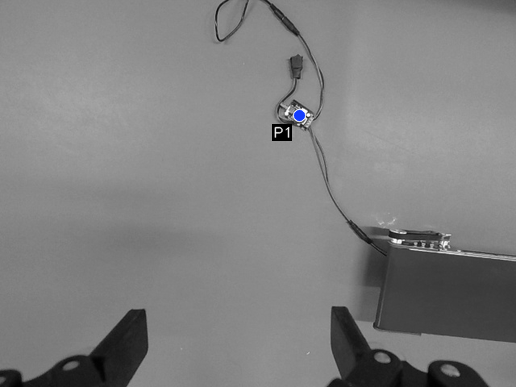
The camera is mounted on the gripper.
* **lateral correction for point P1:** right
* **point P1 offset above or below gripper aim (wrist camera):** 17.1 cm up
